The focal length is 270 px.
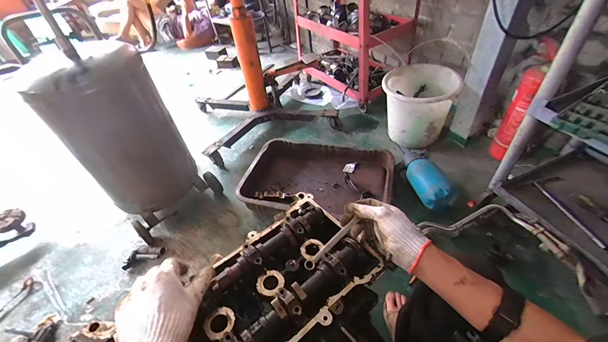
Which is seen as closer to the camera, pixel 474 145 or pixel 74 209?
pixel 74 209

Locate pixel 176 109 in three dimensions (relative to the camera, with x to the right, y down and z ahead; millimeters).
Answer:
(-1092, -527, 2316)

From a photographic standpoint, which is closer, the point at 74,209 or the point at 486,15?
the point at 486,15

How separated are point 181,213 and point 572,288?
1.471 meters

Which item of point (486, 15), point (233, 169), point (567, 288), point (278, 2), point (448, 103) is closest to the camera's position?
point (567, 288)

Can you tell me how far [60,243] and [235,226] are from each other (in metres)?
0.796

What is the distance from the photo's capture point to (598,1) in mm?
693

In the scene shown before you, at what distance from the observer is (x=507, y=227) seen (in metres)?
0.995

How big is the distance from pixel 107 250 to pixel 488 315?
4.389 ft

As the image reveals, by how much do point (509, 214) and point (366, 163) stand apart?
0.606 metres

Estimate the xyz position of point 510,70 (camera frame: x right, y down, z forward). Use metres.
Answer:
(1.080, -0.524, 1.419)

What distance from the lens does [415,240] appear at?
1.361 ft

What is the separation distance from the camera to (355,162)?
1383 mm

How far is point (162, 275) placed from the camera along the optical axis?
0.328 metres

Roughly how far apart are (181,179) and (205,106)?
868mm

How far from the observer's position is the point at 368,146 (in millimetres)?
1404

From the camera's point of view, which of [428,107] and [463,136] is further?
[463,136]

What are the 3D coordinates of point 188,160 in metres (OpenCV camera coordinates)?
(-0.529, -0.050, 1.242)

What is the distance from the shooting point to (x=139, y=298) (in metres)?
0.313

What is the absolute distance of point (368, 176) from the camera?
4.359 ft

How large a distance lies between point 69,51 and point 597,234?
1.824 metres

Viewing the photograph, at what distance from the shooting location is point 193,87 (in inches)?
95.82

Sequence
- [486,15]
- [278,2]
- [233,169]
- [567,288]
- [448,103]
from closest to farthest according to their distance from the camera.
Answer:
[567,288] < [486,15] < [448,103] < [233,169] < [278,2]
